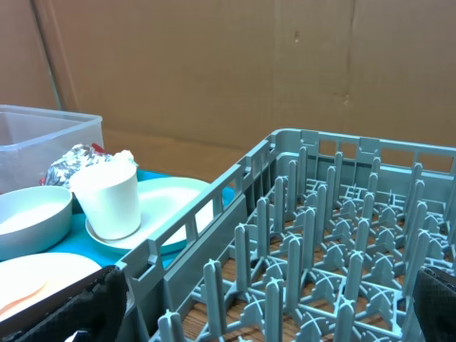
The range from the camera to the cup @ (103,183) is 36.7 cm.
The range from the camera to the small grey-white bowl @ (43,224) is 36.4 cm.
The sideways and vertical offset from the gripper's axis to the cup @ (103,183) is 20.1 cm left and 9.7 cm down.
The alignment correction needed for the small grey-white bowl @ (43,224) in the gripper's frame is 27.2 cm left and 14.0 cm down.
